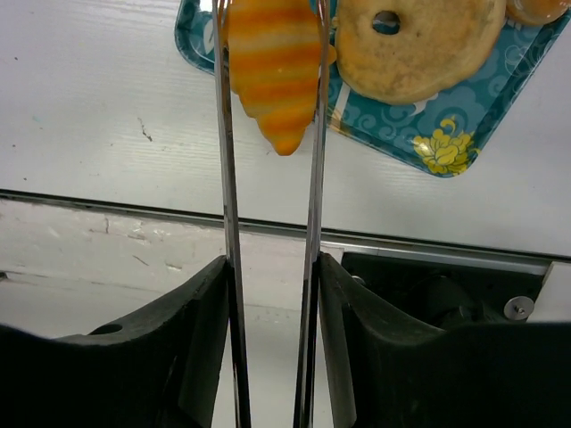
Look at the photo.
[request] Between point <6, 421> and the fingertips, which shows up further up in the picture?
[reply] the fingertips
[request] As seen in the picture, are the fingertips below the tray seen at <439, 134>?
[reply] yes
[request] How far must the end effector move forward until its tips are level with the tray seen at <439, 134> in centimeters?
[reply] 16.3
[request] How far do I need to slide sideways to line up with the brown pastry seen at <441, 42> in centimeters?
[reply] right 10.7
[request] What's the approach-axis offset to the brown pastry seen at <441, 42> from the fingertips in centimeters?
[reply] 15.3
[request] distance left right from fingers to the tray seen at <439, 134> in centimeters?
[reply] right 13.5
